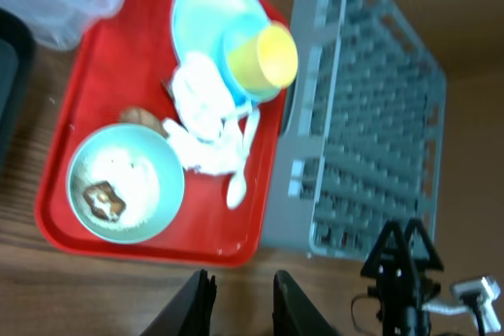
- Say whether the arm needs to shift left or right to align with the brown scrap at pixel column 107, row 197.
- Left!
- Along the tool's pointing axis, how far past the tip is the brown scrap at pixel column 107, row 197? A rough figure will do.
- About 0.21 m.
